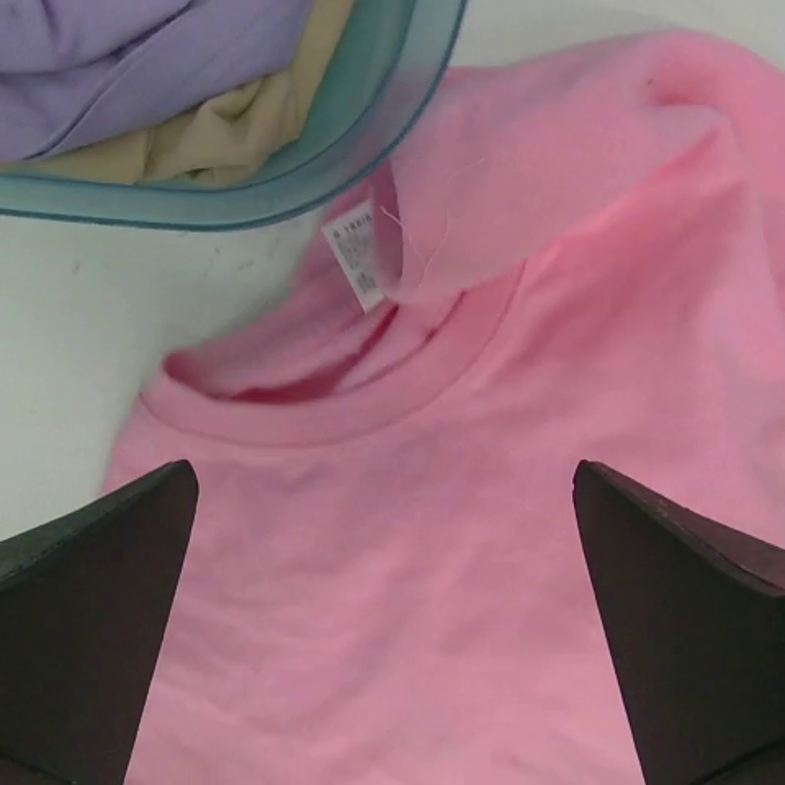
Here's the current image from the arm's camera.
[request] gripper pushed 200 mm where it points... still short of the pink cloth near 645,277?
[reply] Nope.
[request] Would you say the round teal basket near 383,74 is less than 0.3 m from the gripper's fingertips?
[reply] Yep.
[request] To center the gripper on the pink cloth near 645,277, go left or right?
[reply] Right.
